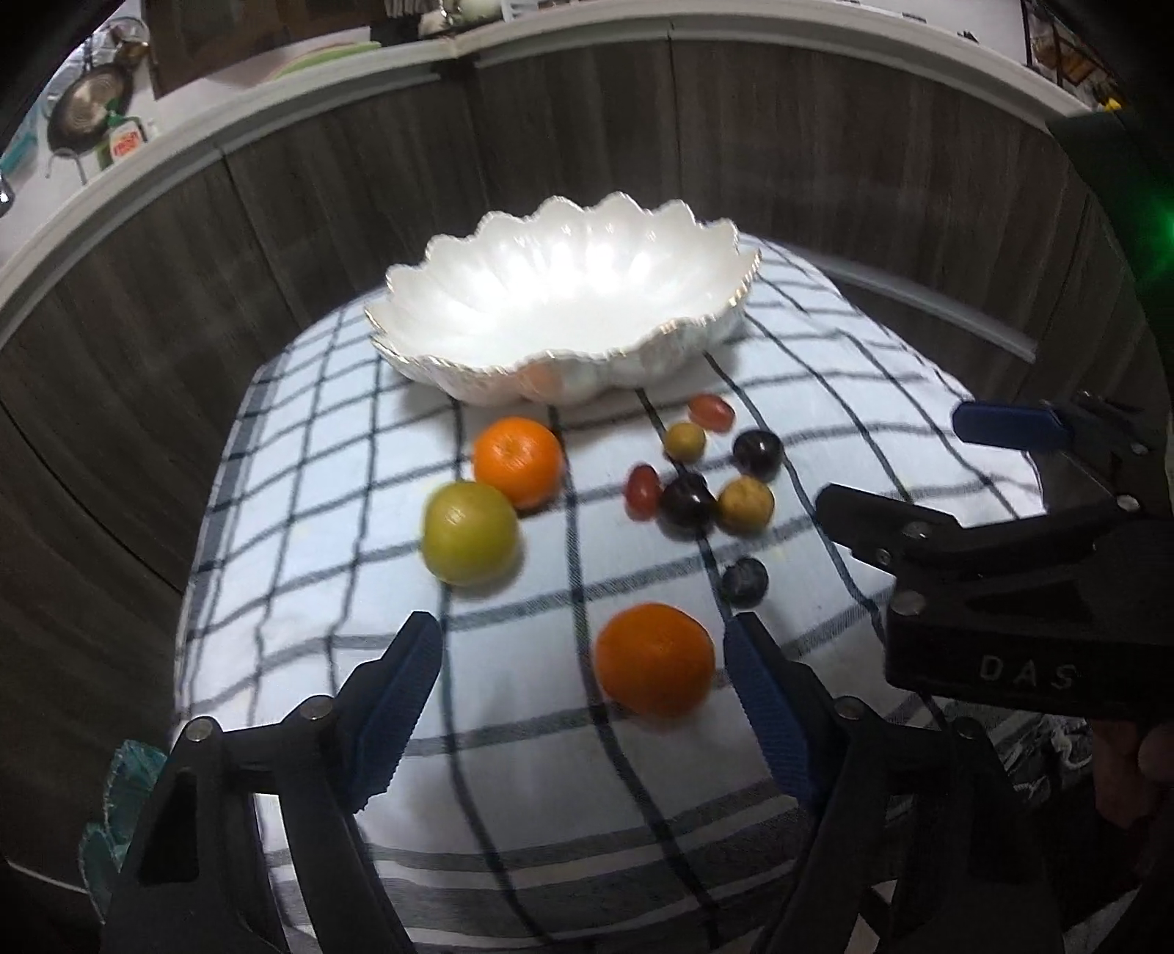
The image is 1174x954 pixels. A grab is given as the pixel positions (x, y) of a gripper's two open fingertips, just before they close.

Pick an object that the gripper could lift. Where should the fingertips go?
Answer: [[571, 663], [739, 674]]

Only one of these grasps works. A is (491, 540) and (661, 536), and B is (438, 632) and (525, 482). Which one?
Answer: B

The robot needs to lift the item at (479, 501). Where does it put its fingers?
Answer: [[415, 587], [540, 513]]

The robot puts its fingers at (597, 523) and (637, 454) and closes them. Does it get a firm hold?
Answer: No

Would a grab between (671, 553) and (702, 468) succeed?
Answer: Yes

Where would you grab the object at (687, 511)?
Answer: [[679, 550], [708, 473]]

